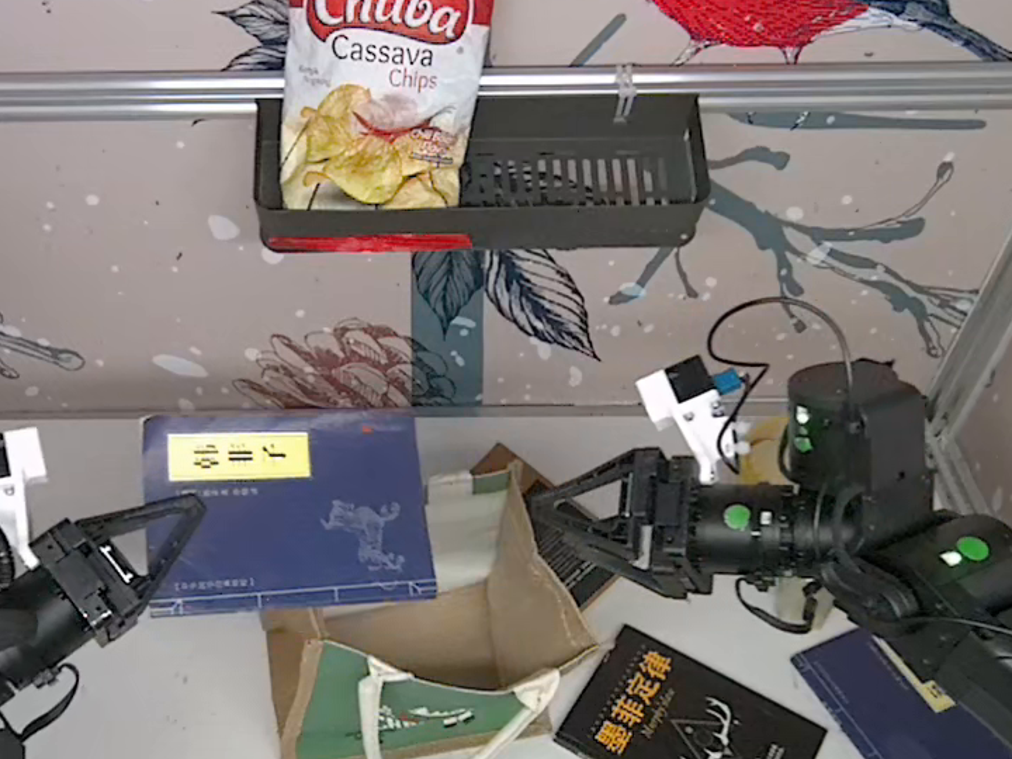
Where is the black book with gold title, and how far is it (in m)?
(723, 752), 0.935 m
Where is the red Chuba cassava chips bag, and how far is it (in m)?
(381, 85), 0.863 m
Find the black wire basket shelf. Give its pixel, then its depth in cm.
(543, 170), 108.7 cm
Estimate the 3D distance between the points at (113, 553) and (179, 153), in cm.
54.9
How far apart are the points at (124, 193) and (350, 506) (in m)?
0.558
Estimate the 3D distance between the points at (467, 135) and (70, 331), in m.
0.549
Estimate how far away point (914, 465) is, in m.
0.553
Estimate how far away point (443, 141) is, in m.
0.880
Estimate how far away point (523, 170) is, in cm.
108.6
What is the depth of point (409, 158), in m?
0.875
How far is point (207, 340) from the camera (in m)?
1.211
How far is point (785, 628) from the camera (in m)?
0.627
